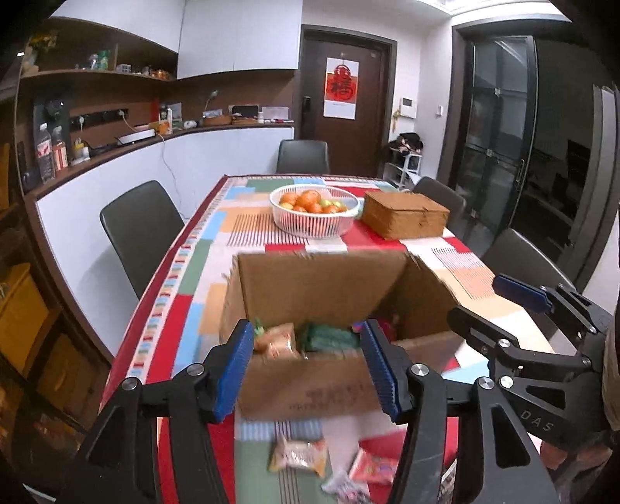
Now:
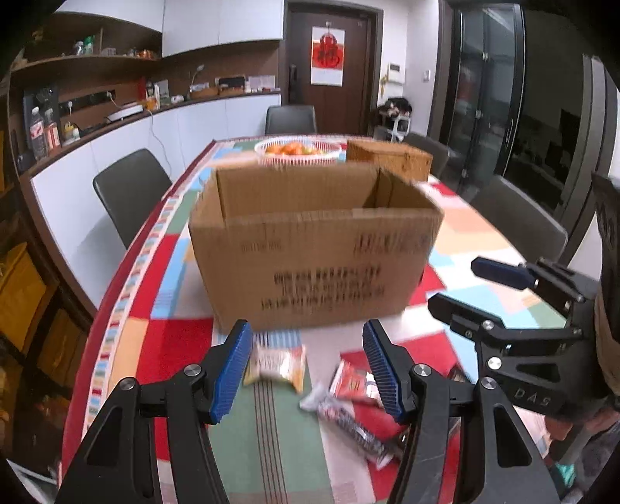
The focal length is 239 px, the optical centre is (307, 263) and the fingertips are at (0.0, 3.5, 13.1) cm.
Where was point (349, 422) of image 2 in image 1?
[365, 501]
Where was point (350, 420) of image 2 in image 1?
[366, 499]
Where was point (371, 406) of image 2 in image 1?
[385, 487]
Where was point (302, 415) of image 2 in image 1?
[323, 495]
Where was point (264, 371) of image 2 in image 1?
[290, 462]
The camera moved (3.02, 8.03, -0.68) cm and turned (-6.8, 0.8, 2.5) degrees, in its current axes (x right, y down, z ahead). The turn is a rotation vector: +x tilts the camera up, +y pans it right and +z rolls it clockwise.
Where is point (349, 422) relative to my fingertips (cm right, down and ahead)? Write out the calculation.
In image 1: (365, 501)
Lens distortion: too large to triangulate
Depth ≈ 18.3 cm
Right of the camera ≈ 3.9 cm
Down from the camera ≈ 14.7 cm
Offset = (right, down, depth) - fingertips = (3.9, 14.7, 18.3) - (0.0, 3.5, 13.1) = (3.9, 11.2, 5.2) cm
Between the fingers? no
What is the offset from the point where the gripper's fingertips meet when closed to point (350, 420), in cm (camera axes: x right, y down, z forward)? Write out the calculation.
In image 1: (366, 499)
Lens distortion: too large to triangulate
Depth ≈ 18.5 cm
Right of the camera ≈ 4.0 cm
Down from the camera ≈ 14.6 cm
Offset = (right, down, depth) - fingertips = (4.0, 14.6, 18.5) - (0.0, 3.5, 13.1) = (4.0, 11.1, 5.4) cm
Between the fingers? no
